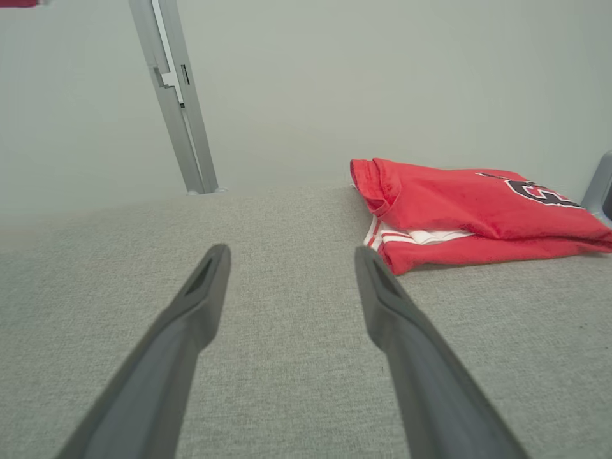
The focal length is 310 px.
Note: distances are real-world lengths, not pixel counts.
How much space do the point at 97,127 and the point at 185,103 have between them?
19.6cm

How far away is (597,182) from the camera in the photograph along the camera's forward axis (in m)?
0.847

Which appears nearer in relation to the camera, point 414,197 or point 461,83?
point 414,197

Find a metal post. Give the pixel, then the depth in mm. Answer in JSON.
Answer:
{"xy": [173, 96], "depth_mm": 617}

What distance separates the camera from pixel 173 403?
0.062m

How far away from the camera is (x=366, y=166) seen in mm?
368

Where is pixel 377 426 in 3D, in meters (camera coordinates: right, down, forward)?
(0.038, 0.105, 0.170)

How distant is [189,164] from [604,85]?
93.2 cm

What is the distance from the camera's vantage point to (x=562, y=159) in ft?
2.621

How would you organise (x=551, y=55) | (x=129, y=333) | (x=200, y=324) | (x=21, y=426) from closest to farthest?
(x=200, y=324) → (x=21, y=426) → (x=129, y=333) → (x=551, y=55)

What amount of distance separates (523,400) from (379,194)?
0.200 metres

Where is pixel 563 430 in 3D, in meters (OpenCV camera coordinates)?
(0.132, 0.103, 0.166)

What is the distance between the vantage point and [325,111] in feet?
2.197

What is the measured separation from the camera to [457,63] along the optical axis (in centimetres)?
65.1

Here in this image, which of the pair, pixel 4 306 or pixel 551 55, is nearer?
pixel 4 306

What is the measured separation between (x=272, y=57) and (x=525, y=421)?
0.636 m

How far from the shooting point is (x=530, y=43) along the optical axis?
648mm

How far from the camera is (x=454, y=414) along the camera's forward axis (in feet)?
0.199
